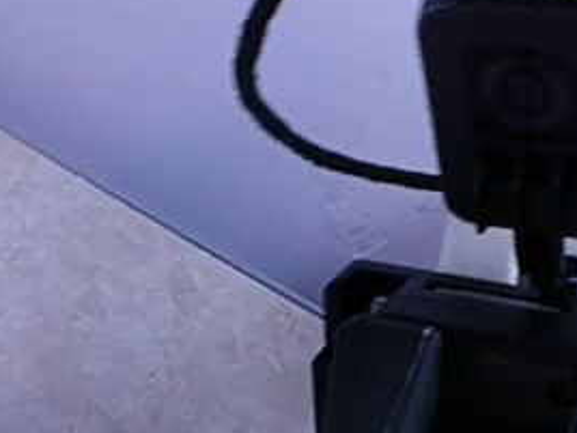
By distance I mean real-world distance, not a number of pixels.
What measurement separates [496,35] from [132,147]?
25.14 inches

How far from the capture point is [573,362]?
140 mm

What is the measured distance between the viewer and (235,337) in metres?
0.55

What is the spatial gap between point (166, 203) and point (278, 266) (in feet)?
0.41

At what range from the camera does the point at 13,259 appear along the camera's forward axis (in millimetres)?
521

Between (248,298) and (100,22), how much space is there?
30.1 centimetres

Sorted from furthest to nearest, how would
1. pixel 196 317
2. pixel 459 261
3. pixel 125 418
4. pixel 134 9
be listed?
pixel 134 9, pixel 196 317, pixel 125 418, pixel 459 261

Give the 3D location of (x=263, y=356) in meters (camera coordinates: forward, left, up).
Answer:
(0.548, 0.019, -0.101)

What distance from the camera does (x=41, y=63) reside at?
724 millimetres

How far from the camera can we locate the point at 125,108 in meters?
0.71

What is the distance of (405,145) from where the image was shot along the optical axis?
0.64m

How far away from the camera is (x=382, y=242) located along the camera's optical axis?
67.4 centimetres

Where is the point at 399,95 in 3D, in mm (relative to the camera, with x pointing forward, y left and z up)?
(625, -91, 101)

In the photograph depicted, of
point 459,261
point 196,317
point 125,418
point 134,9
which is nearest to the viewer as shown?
point 459,261

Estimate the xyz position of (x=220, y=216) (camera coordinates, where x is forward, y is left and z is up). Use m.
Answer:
(0.716, 0.064, 0.000)

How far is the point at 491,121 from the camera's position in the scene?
122mm

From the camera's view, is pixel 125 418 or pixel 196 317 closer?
pixel 125 418

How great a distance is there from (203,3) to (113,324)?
0.30 metres

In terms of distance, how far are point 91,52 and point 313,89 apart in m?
0.22

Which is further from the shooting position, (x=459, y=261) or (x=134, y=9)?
(x=134, y=9)

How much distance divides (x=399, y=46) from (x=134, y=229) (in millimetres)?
262

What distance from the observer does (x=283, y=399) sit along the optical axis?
0.51 m
